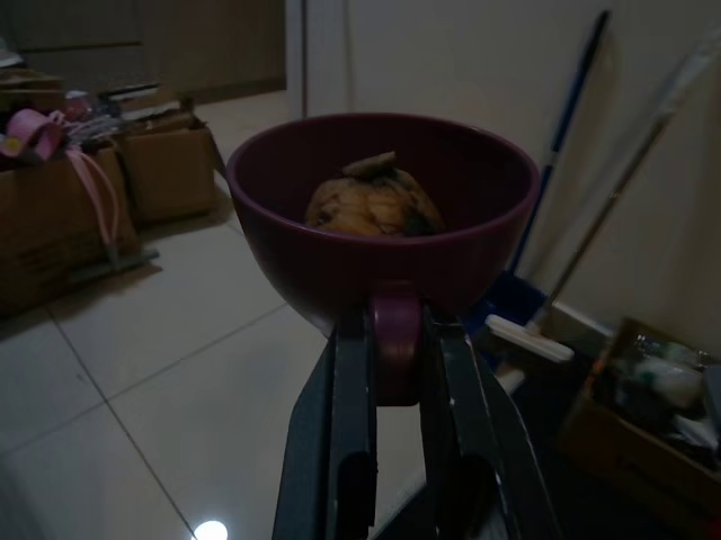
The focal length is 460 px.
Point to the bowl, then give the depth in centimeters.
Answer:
(383,215), 13.7 centimeters

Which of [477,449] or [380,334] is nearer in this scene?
[477,449]

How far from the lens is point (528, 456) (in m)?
0.07

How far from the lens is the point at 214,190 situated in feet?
4.63

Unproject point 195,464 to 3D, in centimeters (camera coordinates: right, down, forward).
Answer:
(-31.5, 36.7, 84.9)

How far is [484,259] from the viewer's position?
113 millimetres

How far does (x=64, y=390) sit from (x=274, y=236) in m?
1.05

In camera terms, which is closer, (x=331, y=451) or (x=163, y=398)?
(x=331, y=451)

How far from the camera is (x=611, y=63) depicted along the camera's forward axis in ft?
2.79

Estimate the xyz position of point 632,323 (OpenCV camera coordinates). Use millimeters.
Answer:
(568, 120, 971)

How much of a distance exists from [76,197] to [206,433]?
24.29 inches

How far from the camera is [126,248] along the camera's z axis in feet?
3.92

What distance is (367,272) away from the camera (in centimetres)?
10.4

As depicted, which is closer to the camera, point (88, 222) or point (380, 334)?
point (380, 334)

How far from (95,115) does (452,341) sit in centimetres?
131.8

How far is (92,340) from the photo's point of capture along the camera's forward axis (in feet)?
3.42

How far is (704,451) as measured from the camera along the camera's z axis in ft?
2.57

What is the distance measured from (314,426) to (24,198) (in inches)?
45.93
